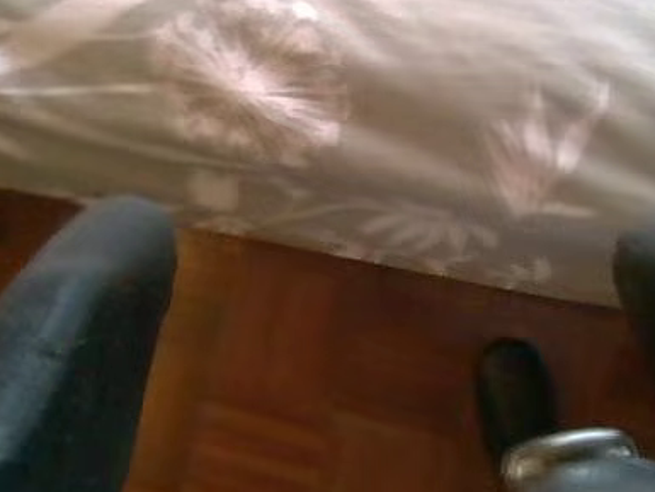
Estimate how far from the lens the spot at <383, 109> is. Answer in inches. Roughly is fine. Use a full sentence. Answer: Measured from the camera, the spot at <383, 109> is 11 in away.
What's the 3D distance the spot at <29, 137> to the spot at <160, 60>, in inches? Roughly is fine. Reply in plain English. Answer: Straight-line distance, the spot at <29, 137> to the spot at <160, 60>: 4 in.
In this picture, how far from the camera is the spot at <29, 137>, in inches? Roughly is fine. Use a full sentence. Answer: The camera is separated from the spot at <29, 137> by 13 in.
